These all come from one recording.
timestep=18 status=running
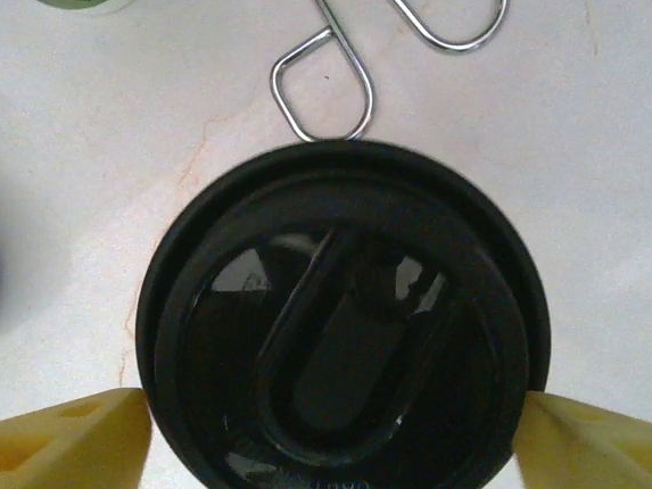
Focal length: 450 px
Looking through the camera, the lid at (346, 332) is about 8.4 centimetres away.
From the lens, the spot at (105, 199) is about 20.5 centimetres away.
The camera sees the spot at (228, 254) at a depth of 8.3 centimetres.
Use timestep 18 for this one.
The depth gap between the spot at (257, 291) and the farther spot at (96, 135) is 11.7 centimetres.
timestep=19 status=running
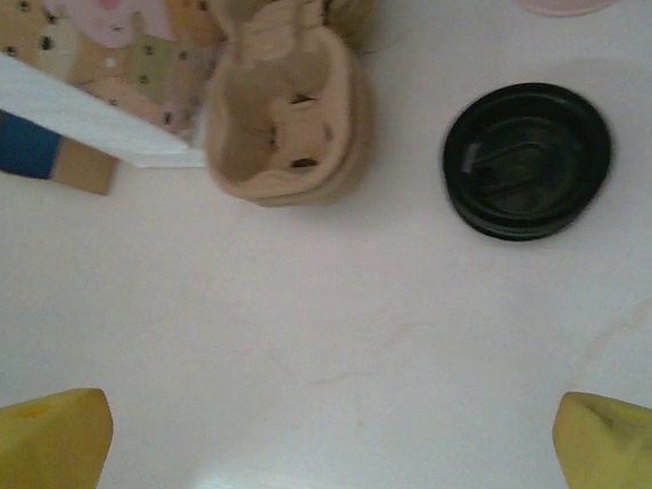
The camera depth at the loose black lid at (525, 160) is 26.5 centimetres.
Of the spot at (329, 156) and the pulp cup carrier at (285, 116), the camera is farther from the pulp cup carrier at (285, 116).
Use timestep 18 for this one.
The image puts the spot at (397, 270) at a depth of 8.0 centimetres.
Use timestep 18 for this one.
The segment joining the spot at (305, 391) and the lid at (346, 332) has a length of 1.5 centimetres.
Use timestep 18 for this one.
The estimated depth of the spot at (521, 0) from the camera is 18.5 centimetres.
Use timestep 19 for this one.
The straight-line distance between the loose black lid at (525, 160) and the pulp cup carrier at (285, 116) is 16.3 centimetres.
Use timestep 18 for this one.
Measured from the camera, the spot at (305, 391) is 8.7 centimetres away.
